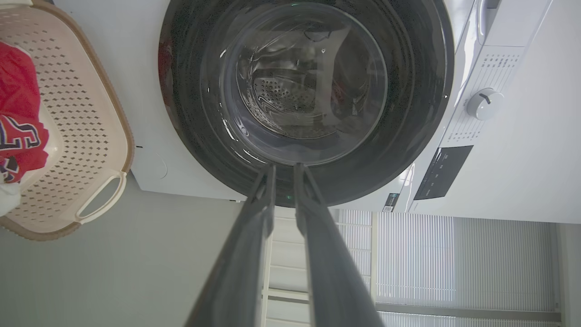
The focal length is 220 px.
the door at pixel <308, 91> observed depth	45 centimetres
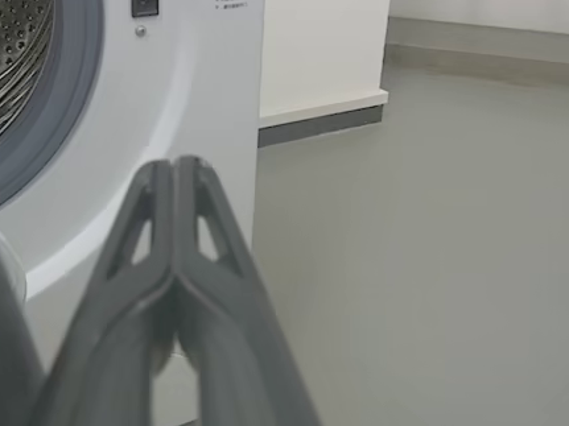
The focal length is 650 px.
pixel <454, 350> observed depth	87 centimetres
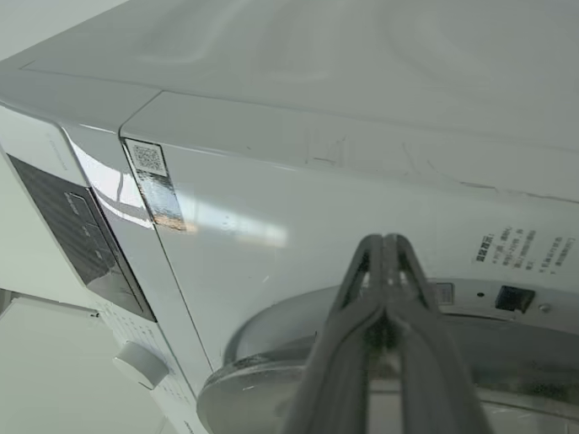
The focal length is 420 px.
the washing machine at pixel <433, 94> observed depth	25 centimetres
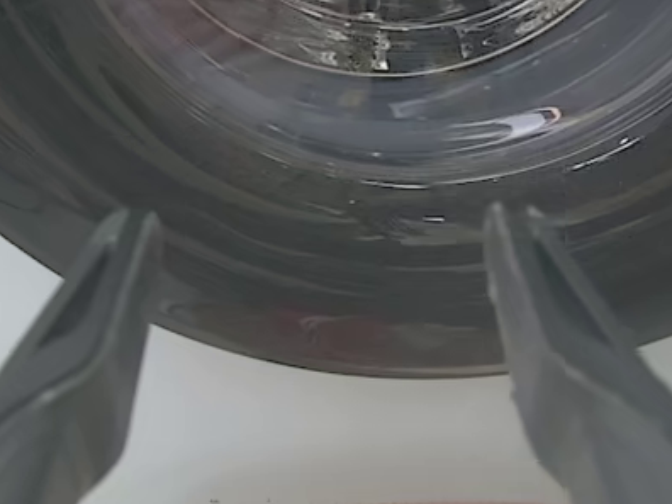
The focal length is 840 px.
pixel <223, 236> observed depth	38 centimetres
